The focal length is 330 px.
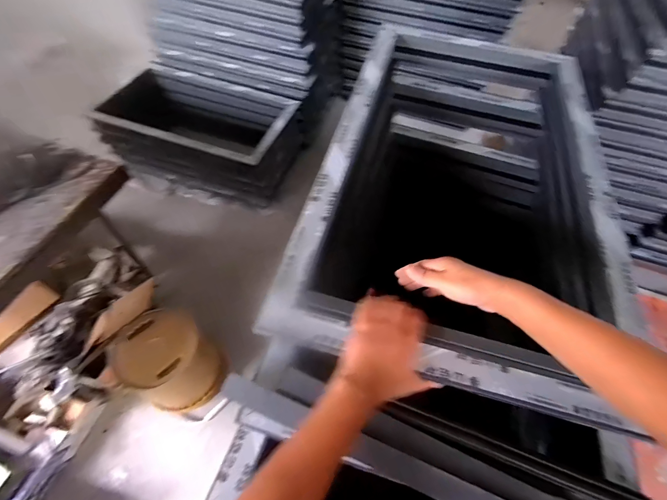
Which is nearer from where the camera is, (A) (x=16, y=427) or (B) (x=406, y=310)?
(B) (x=406, y=310)

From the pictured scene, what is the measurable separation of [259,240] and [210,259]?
0.953 ft

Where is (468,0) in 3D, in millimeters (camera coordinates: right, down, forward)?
(747, -1377, 1792)

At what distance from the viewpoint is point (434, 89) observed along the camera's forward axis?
984mm

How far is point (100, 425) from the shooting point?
3.949 feet

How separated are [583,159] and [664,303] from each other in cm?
142.9

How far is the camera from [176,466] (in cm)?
123.5

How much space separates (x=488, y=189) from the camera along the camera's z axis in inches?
39.30

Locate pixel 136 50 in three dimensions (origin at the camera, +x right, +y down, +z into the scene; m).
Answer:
(-1.068, -1.082, 1.786)

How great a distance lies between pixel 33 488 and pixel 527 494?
4.774 ft

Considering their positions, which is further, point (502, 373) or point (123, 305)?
point (123, 305)

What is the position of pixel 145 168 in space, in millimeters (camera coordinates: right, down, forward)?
(-1050, -458, 1846)

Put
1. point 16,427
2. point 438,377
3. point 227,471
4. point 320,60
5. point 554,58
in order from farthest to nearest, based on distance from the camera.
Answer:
point 320,60, point 16,427, point 554,58, point 227,471, point 438,377

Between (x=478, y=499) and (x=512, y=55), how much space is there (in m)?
1.074

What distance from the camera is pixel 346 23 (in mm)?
2024

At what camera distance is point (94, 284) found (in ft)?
4.367

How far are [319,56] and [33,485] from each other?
2530 mm

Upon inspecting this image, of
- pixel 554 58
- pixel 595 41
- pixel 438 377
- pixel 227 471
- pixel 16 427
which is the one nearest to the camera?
pixel 438 377

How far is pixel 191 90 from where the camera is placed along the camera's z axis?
1965 mm

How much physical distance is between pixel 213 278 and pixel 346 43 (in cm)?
171.1

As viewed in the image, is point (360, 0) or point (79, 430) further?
point (360, 0)

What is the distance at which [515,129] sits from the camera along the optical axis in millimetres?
921

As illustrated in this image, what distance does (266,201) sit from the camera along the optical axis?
6.164 feet
